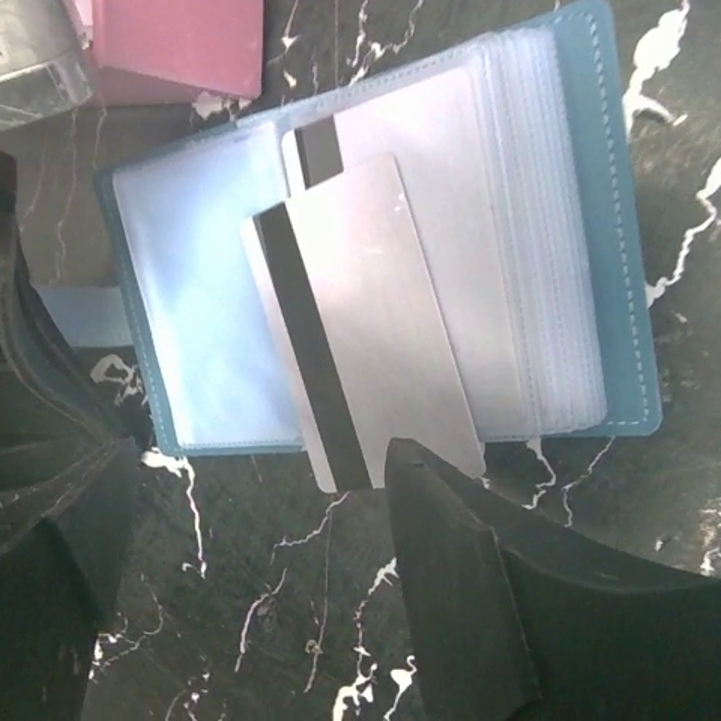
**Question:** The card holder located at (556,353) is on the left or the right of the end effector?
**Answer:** right

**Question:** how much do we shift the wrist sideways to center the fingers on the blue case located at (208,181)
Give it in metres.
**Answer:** left: 0.016 metres

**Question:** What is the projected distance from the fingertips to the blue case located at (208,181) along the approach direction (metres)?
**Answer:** 0.092 metres

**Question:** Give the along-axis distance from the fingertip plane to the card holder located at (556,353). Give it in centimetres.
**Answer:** 2.1 centimetres

